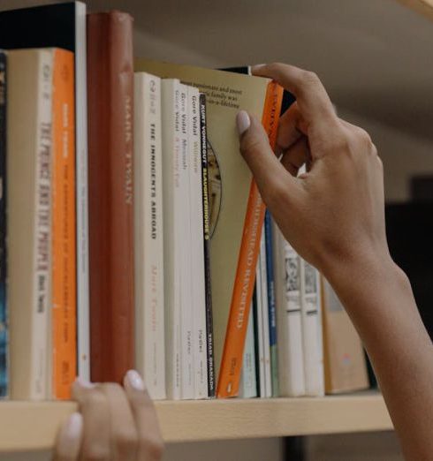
Quick one: depth of the white book spine at (42, 236)?
(A) 127.4 cm
(B) 79.3 cm
(C) 49.4 cm
(D) 30.8 cm
Answer: B
How far does the black book spine at (208, 250) lie from the point of view of this shot?
(A) 174.1 cm
(B) 48.9 cm
(C) 92.3 cm
(D) 25.9 cm
Answer: C
From this vantage point, how far off is the orange book spine at (64, 227)?
(A) 169.4 cm
(B) 55.7 cm
(C) 116.9 cm
(D) 80.7 cm
Answer: D
The spot at pixel (121, 283) — depth?
(A) 83.0 cm
(B) 148.4 cm
Answer: A
How far does the camera sit from the thick hardcover book at (111, 194)?
(A) 652.6 cm
(B) 328.3 cm
(C) 165.2 cm
(D) 83.1 cm
Answer: D
Could you tell me how far apart the thick hardcover book at (111, 194) and the black book spine at (208, 250) really are?
(A) 7.7 cm
(B) 11.2 cm
Answer: B
Between the orange book spine at (64, 227) and the spot at pixel (355, 228), how far is it?
(A) 46.5 cm
(B) 24.3 cm
Answer: B
Find the distance between the spot at pixel (355, 228) and the camera.
(A) 68.6 cm
(B) 97.3 cm
Answer: B
